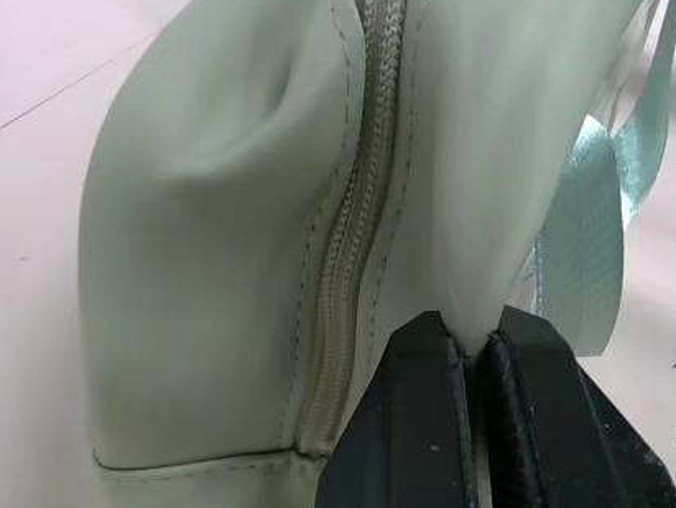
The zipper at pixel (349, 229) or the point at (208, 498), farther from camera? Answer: the point at (208, 498)
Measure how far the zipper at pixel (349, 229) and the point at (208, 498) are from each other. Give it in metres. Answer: 0.066 metres
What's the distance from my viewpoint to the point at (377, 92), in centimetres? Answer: 9.5 centimetres
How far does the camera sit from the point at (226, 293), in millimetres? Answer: 110 millimetres
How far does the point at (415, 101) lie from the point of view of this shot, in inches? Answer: 3.6 inches
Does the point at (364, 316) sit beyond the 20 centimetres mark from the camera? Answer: no
